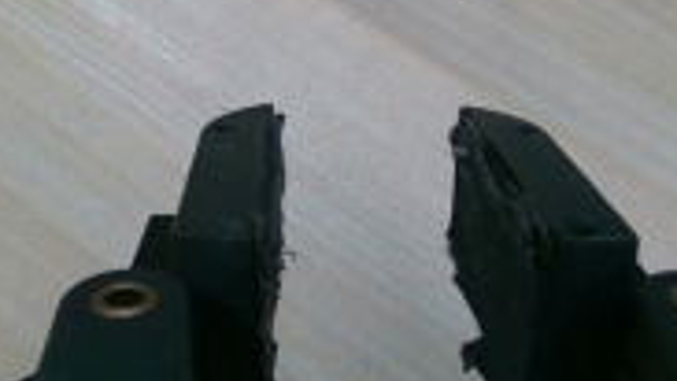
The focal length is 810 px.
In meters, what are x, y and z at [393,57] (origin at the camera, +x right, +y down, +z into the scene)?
(0.012, -0.030, 0.181)

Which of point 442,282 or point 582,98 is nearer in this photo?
point 442,282

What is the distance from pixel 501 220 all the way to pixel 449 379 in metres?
0.072

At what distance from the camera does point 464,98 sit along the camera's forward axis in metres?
0.178

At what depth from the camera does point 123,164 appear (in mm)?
164

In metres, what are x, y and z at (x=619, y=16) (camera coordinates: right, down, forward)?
(0.066, -0.041, 0.191)

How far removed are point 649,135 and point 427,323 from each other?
6.6 centimetres

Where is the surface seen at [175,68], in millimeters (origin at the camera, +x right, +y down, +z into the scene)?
(-36, -27, 175)

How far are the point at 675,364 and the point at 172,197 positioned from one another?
11.4 cm

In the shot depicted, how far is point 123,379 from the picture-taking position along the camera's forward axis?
6.1 centimetres

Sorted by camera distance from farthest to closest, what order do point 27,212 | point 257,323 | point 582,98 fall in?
point 582,98, point 27,212, point 257,323

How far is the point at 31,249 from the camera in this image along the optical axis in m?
0.155

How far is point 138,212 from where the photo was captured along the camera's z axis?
0.526 feet

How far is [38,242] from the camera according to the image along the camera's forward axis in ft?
0.512

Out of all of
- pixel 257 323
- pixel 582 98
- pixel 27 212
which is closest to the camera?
pixel 257 323

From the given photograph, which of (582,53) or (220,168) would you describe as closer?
(220,168)

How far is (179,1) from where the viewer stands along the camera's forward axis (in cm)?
18.3

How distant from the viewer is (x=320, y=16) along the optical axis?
184mm

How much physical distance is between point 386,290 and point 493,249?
0.228 ft

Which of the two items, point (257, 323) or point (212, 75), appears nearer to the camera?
point (257, 323)

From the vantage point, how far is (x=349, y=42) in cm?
18.1

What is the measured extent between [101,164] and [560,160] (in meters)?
0.104
